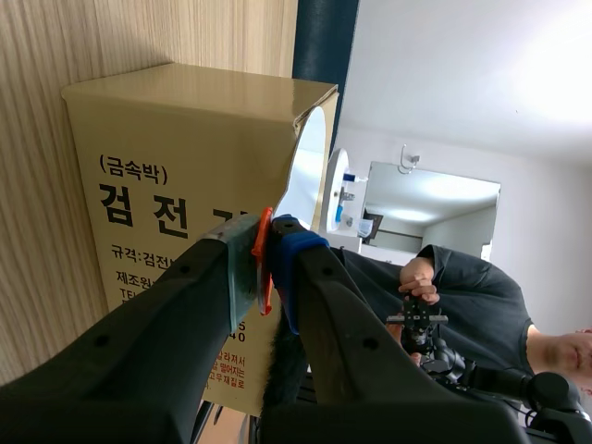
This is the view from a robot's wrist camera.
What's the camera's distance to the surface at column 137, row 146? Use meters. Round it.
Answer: 0.15 m
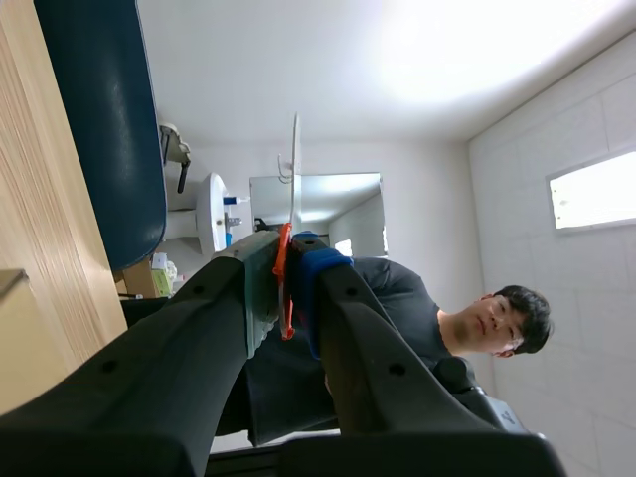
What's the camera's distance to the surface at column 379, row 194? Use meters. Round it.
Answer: 2.85 m
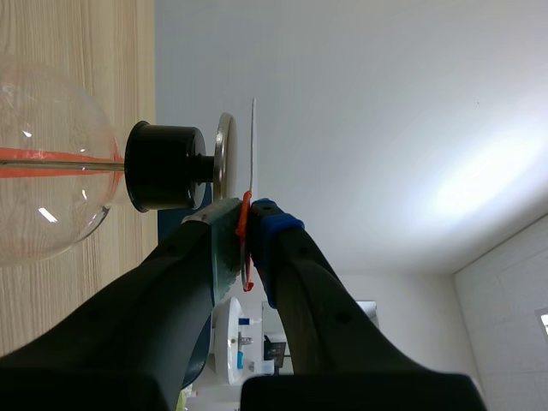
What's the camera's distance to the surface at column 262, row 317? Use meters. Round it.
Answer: 2.82 m
